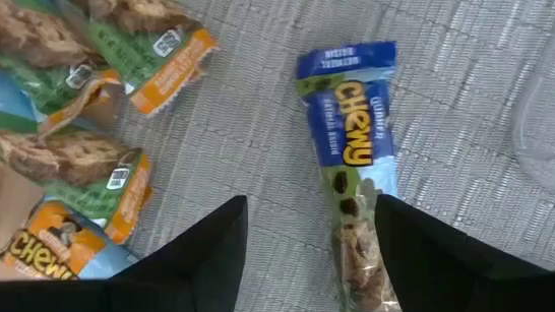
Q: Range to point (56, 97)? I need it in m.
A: approx. 0.143 metres
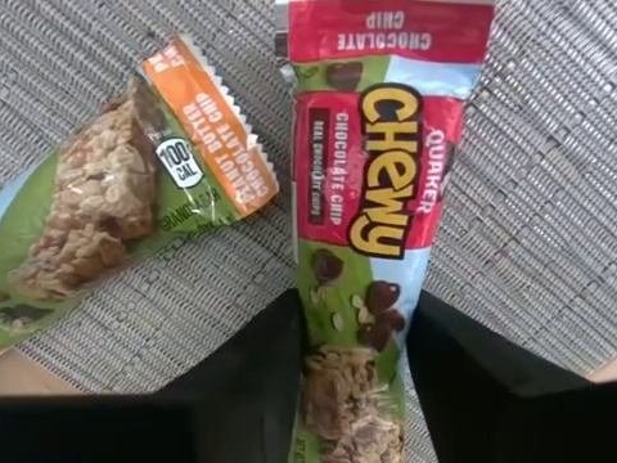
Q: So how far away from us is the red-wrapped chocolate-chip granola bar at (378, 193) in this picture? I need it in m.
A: approx. 0.080 metres
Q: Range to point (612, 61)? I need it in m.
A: approx. 0.088 metres
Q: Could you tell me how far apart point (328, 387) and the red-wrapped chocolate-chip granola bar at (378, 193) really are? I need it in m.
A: approx. 0.044 metres
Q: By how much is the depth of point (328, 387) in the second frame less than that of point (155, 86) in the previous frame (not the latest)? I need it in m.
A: 0.049 metres
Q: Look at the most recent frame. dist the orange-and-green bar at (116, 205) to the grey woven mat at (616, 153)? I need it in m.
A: approx. 0.113 metres
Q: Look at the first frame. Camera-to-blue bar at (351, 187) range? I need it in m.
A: approx. 0.137 metres
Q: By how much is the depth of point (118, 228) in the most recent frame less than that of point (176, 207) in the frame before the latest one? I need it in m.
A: 0.061 metres
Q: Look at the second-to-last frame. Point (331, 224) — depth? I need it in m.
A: approx. 0.145 metres
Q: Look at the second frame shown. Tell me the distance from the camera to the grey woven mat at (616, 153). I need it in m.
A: approx. 0.093 metres
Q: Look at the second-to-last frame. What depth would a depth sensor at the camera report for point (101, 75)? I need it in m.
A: approx. 0.140 metres
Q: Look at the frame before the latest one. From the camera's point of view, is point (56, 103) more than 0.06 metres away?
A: yes
